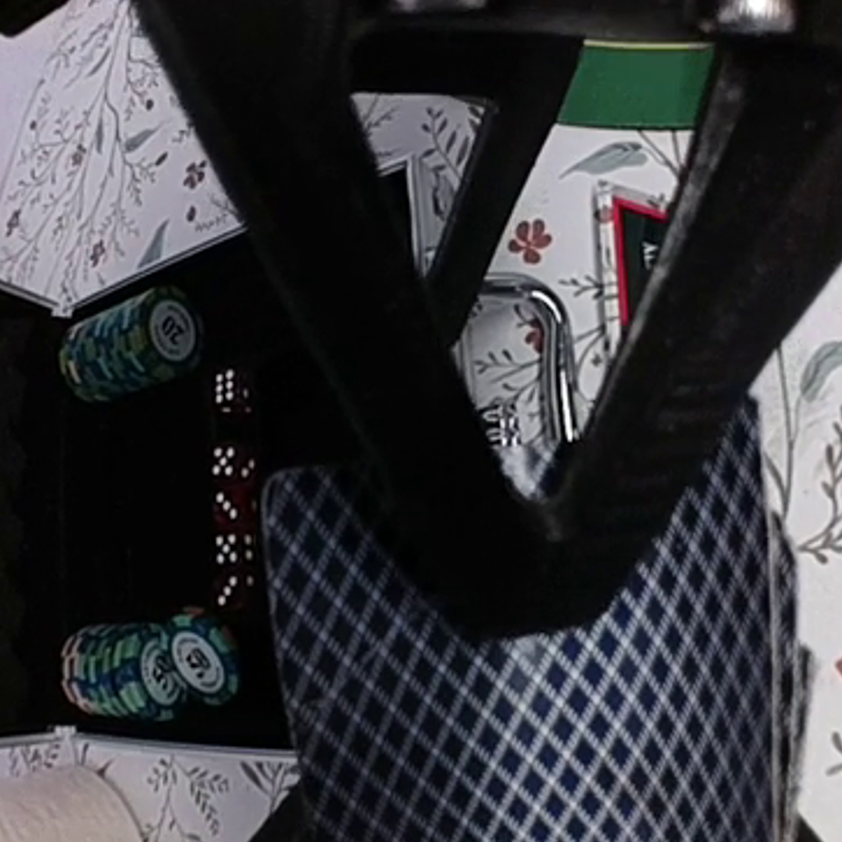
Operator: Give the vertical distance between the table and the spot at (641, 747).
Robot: 0.164 m
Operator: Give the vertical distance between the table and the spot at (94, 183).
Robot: 0.000 m
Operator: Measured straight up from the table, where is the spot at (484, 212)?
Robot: 0.111 m
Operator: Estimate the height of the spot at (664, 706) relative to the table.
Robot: 0.162 m
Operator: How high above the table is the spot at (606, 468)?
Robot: 0.173 m
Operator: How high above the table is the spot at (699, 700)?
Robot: 0.159 m
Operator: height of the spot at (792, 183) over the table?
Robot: 0.185 m
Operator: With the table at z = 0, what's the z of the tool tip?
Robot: 0.146 m
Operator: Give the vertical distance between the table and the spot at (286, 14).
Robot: 0.214 m
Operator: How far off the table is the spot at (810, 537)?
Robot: 0.000 m
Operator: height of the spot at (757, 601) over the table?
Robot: 0.152 m
